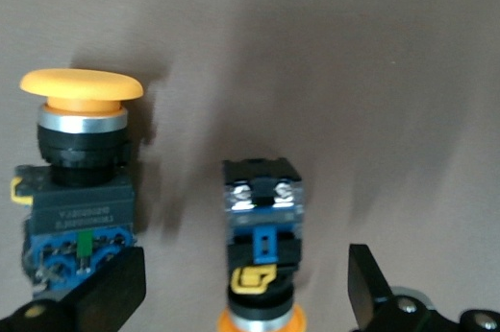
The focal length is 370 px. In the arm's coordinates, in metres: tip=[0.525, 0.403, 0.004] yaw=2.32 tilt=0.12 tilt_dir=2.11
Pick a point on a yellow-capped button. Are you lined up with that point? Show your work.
Yellow-capped button: pixel (262, 260)
Spot straight below the gripper: (249, 253)
Gap right in the picture: about 0.003 m
Gap up in the picture: about 0.012 m
Picture right, in the arm's axes = (cos(yaw), sin(yaw)) = (cos(2.32), sin(2.32)) = (-0.681, 0.732)
Picture up, in the arm's axes = (-sin(yaw), cos(yaw)) = (-0.732, -0.681)
Move = gap right * picture right + gap up * picture up = 0.003 * (-0.681, 0.732) + 0.012 * (-0.732, -0.681) = (-0.011, -0.006) m
Goal = tip + move = (0.525, 0.403) + (-0.011, -0.006) = (0.514, 0.397) m
Distance to move = sqrt((-0.011)^2 + (-0.006)^2) = 0.013 m
Lined up (within 0.02 m)? 0.013 < 0.02, so yes
